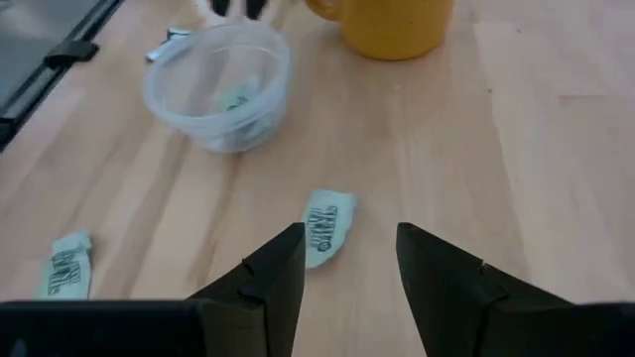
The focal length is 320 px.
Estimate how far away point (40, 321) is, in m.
0.036
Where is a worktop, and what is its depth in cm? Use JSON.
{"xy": [556, 170], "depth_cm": 20.6}
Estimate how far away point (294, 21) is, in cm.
33.9
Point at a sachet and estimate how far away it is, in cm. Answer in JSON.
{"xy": [326, 227], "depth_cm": 20.2}
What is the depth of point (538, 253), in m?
0.180
